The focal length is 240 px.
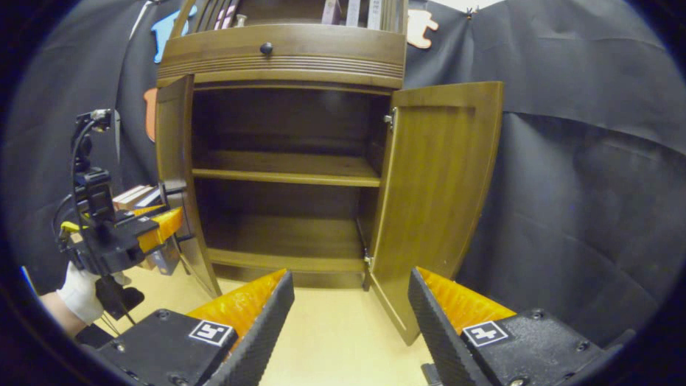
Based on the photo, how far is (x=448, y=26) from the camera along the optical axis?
0.829m

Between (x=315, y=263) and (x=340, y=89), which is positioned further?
(x=315, y=263)

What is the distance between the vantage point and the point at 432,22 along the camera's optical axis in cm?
79.4

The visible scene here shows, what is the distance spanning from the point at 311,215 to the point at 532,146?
33.33 inches

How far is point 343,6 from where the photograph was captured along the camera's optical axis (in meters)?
0.497

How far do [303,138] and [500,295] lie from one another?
1.024m

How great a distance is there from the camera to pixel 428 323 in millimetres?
98

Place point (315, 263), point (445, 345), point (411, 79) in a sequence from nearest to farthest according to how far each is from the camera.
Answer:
point (445, 345)
point (315, 263)
point (411, 79)

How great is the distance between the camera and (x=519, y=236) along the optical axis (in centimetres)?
69.6

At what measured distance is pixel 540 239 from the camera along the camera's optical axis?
602mm

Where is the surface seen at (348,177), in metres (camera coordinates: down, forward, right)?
(-0.034, 0.450, 0.011)

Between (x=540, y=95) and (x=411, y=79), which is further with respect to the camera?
(x=411, y=79)

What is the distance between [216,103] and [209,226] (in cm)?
42.1

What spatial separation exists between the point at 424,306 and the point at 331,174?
368mm

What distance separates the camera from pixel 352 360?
33.8cm

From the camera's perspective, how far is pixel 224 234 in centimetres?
59.5

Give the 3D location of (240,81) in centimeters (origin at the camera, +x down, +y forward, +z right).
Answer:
(-22.0, 34.5, -18.4)

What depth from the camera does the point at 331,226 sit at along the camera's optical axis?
2.343 ft

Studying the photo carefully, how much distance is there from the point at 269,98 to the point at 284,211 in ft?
1.362

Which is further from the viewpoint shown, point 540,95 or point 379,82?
point 540,95

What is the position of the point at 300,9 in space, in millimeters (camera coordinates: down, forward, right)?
(-684, 542, -150)

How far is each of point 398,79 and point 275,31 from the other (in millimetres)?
250

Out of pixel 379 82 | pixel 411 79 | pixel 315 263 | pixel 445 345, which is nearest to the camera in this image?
pixel 445 345
